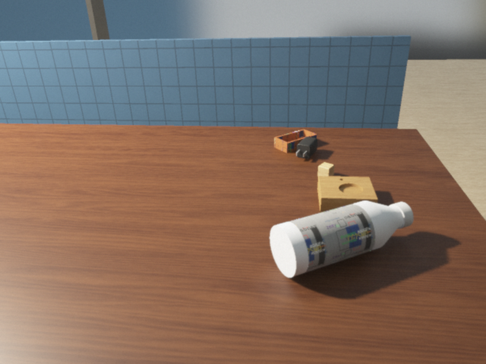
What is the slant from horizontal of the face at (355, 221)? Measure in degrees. 32 degrees
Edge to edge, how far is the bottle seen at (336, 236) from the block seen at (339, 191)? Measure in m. 0.037 meters
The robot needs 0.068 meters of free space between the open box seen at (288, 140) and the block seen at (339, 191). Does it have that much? yes
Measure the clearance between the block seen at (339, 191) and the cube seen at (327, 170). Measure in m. 0.033 meters
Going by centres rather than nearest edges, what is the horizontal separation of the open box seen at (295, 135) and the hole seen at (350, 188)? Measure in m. 0.226 meters
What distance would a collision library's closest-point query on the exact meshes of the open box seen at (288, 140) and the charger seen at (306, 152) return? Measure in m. 0.006 meters
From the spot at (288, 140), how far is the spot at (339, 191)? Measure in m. 0.243 meters
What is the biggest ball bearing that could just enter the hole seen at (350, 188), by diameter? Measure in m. 0.033 meters
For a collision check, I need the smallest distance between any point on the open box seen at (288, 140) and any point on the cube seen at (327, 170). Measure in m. 0.099 meters
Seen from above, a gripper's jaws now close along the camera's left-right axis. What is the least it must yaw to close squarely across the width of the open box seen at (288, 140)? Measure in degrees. 57 degrees
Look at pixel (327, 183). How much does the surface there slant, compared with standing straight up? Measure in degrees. 90 degrees
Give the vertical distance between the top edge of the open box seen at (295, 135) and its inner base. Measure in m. 0.017 meters
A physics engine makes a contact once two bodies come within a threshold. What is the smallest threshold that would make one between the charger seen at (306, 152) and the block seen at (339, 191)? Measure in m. 0.099 meters
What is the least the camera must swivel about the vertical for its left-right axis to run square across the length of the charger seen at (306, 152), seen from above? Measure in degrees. 28 degrees
